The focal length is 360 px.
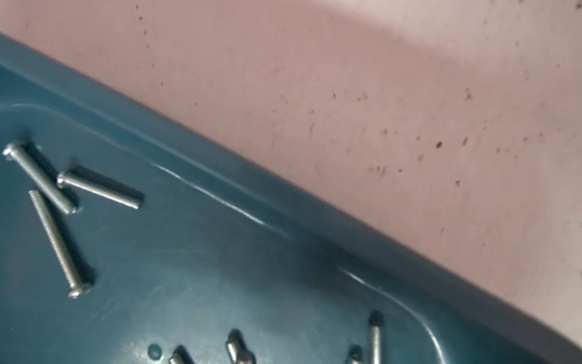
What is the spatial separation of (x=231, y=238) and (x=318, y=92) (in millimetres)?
59

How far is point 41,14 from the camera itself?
0.134 metres

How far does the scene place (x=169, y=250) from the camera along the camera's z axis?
0.444 ft

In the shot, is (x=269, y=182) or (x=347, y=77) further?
(x=347, y=77)

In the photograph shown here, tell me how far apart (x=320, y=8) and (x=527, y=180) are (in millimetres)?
92

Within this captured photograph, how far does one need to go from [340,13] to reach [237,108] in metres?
0.048

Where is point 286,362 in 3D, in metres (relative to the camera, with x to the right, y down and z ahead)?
(-0.002, 0.065, 0.136)

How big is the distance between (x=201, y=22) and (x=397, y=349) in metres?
0.134

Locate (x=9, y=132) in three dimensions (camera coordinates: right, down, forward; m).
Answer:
(-0.111, -0.018, 0.134)

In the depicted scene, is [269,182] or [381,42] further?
[381,42]

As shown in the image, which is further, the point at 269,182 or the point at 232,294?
the point at 232,294

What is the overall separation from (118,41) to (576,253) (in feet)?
0.591

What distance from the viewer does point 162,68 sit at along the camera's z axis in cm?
13.4

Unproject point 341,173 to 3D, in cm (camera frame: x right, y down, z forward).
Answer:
(1.8, -0.3, 13.4)

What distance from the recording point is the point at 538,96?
0.134 m

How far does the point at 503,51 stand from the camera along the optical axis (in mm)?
134

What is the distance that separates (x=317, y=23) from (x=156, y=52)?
0.060 meters

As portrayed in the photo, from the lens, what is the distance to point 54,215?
135 mm

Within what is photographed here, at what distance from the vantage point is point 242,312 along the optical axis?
0.444ft

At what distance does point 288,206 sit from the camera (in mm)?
71

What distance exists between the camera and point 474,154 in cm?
13.4
